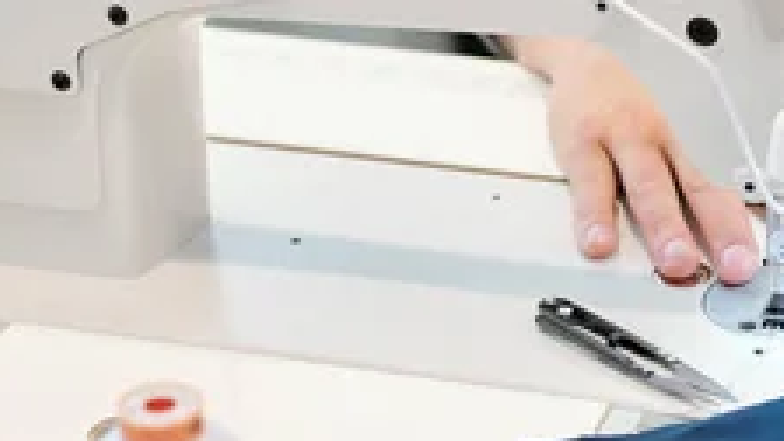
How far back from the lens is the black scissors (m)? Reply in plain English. Relative to the camera, the black scissors sits at a depth of 1.4 m.
